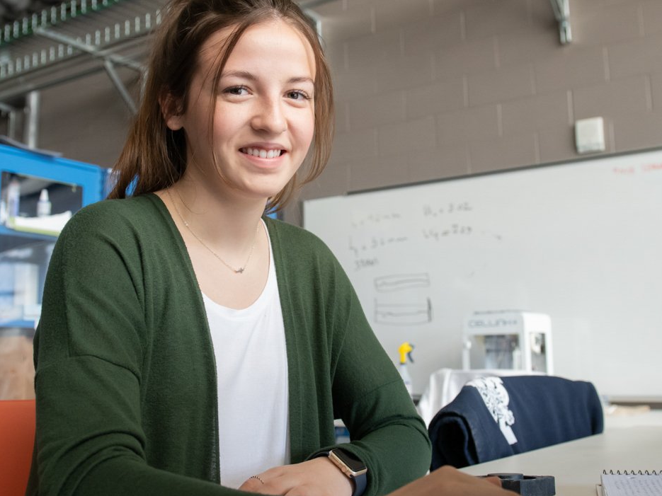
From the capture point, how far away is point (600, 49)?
9.20ft

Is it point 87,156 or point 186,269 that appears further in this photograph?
point 87,156

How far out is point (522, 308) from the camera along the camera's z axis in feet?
9.58

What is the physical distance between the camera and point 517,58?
2964 millimetres

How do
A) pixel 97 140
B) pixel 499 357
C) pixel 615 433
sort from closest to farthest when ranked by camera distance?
pixel 615 433 < pixel 499 357 < pixel 97 140

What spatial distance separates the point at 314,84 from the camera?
112cm

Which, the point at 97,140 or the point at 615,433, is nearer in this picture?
the point at 615,433

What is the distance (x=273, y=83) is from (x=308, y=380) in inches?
14.4

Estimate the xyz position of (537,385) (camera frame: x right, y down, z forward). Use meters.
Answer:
(0.39, 0.26, 1.60)

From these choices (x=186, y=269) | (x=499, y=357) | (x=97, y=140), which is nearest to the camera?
(x=186, y=269)

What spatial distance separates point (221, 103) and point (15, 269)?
2.45m

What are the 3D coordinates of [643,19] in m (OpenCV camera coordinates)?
(1.03, -0.75, 2.73)

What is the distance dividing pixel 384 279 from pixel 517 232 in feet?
1.82

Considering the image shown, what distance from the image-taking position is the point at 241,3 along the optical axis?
3.47ft

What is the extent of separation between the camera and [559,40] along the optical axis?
2876mm

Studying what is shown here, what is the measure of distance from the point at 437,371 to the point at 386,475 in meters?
1.82

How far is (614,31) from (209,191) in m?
2.16

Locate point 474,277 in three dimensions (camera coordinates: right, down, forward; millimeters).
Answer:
(514, 103, 2996)

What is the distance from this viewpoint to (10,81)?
14.4ft

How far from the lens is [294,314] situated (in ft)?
3.39

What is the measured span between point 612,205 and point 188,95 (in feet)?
6.66

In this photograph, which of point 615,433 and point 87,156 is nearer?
point 615,433

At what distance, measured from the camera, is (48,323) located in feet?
2.53
